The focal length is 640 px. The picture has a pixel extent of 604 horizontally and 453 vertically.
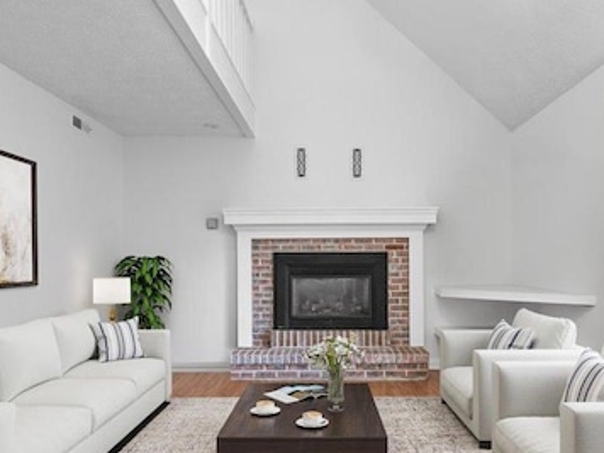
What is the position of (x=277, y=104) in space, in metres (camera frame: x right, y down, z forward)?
(-0.26, -1.33, 7.05)

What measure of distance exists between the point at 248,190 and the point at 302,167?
2.13 feet

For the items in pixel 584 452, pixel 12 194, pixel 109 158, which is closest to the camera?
pixel 584 452

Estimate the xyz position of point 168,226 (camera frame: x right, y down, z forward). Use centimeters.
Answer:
(-146, 0, 713)

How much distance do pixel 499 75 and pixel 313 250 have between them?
2574mm

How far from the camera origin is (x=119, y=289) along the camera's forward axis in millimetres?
5866

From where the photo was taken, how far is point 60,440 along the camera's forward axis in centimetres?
320

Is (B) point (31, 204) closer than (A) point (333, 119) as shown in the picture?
Yes

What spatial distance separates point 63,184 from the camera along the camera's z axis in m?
5.68

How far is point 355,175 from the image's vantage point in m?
7.02

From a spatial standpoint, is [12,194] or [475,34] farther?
[475,34]

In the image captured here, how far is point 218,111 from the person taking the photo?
595 cm

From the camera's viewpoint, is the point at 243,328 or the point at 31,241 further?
the point at 243,328

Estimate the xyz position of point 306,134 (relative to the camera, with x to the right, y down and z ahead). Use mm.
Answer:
(51, -997, 7042)

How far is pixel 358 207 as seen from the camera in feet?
22.8

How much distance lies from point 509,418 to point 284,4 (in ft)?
17.0

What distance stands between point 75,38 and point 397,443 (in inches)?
129

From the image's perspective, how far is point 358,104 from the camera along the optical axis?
704cm

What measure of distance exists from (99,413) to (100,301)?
7.39 ft

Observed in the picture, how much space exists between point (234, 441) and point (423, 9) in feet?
14.5

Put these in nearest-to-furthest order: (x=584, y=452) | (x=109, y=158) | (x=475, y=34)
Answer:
1. (x=584, y=452)
2. (x=475, y=34)
3. (x=109, y=158)

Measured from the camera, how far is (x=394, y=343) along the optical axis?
682 cm

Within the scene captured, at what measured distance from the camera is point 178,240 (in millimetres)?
7124
